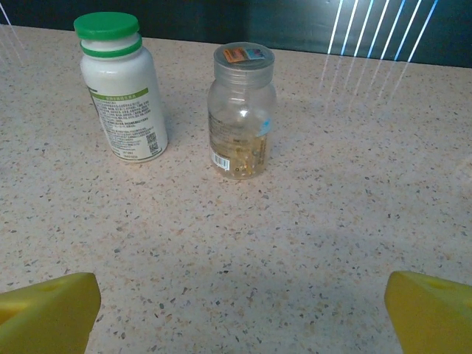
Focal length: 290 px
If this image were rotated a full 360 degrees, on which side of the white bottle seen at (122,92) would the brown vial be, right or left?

right

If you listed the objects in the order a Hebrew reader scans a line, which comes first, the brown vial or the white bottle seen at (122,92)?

the brown vial

